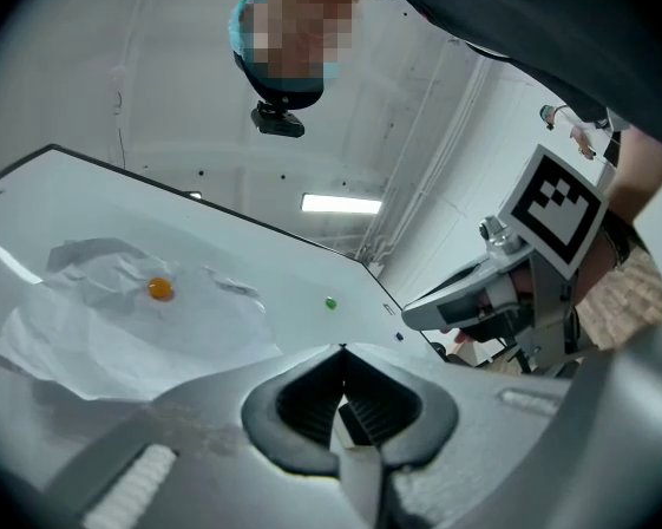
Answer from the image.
How far into the scene is the surface at [402, 285], counting from the camera? (in meters) -> 3.58 m from the camera.
Would you say the surface at [325, 267] sits under 1.3 m away from the camera? Answer yes or no. -> Yes.
How far is the surface at [178, 168] from me, looking through this camera? (in meters) -> Somewhere near 1.57 m.
